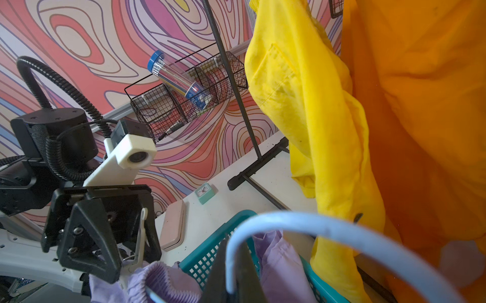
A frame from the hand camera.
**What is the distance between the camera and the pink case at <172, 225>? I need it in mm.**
558 mm

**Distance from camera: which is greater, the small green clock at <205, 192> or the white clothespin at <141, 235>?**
the small green clock

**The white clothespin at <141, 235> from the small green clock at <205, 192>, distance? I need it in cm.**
44.7 cm

